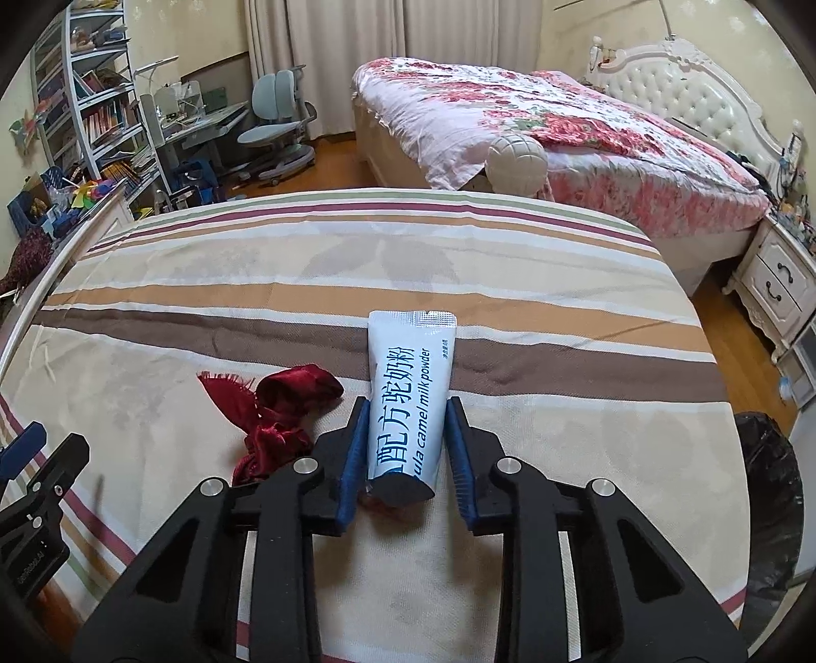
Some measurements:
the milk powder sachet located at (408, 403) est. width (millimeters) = 27
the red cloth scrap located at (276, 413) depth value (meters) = 0.105
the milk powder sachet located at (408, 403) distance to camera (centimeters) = 10.7
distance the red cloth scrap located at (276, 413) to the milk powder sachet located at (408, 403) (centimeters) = 4.9
